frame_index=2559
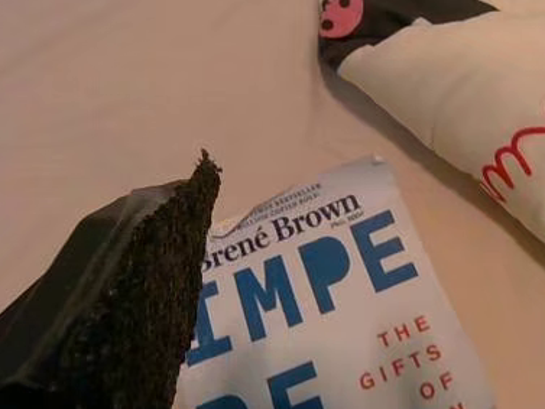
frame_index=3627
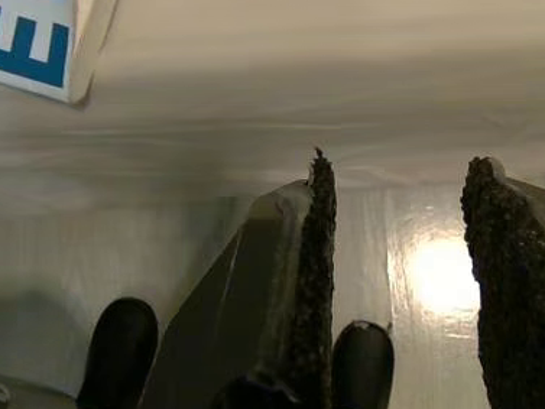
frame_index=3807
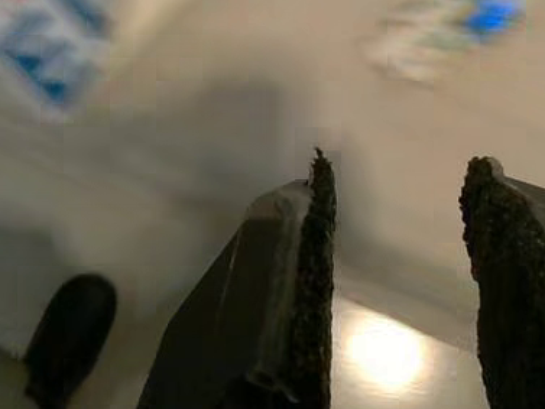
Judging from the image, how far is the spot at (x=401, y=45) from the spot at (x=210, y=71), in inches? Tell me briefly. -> I'd say 3.0 in.
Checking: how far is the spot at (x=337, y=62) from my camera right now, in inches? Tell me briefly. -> Approximately 8.8 in.
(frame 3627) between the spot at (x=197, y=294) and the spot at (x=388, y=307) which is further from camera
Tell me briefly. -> Looks like the spot at (x=388, y=307).
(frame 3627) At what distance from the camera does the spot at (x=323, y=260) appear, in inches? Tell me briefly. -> Somewhere near 3.1 in.
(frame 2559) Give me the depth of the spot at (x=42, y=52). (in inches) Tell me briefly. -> It's roughly 17.5 in from the lens.
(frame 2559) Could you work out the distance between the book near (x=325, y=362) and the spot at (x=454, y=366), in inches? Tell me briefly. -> Roughly 2.5 in in a straight line.
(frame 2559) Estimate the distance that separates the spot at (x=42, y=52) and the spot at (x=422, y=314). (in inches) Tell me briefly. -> Straight line: 13.0 in.
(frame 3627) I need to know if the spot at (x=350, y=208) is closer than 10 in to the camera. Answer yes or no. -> No
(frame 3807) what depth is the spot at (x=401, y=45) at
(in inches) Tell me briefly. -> The depth is 8.7 in.
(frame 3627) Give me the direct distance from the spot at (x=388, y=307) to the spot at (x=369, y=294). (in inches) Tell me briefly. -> Best guess: 1.0 in.
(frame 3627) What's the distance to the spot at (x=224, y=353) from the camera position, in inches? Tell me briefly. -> The camera is 2.5 in from the spot at (x=224, y=353).
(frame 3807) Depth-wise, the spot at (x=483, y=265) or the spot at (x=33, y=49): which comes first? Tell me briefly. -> The nearer one is the spot at (x=483, y=265).
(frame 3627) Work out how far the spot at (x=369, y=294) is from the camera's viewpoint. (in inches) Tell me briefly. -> It's 25.6 in away.
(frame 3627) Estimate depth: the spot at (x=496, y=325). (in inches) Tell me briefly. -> Roughly 3.3 in.
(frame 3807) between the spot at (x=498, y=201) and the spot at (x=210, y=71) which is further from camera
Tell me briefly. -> Probably the spot at (x=210, y=71).
